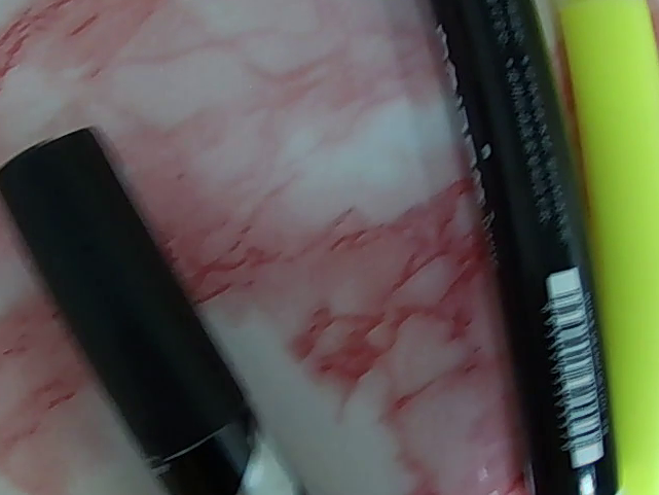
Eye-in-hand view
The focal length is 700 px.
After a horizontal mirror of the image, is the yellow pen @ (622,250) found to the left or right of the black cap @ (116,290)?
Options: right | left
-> left
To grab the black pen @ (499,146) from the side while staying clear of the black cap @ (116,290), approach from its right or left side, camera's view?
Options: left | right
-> right
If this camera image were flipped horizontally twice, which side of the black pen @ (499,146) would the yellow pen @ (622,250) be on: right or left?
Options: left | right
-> right
